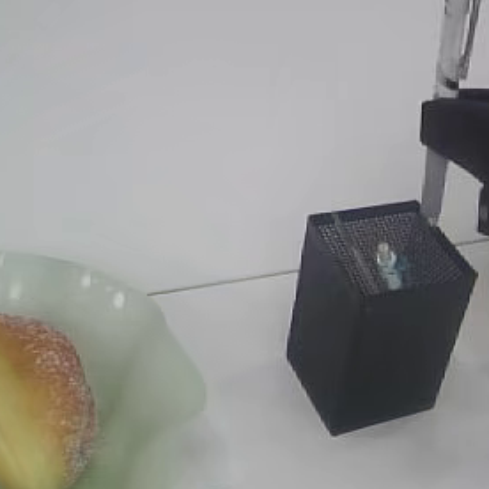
Query: camera to the black pen holder located at (383,291) distance pls
a: 129.3 cm
b: 43.9 cm
c: 75.3 cm
Result: b
Query: How wide is the black pen holder located at (383,291) from the gripper's point of view?
a: 4.4 cm
b: 9.5 cm
Result: b
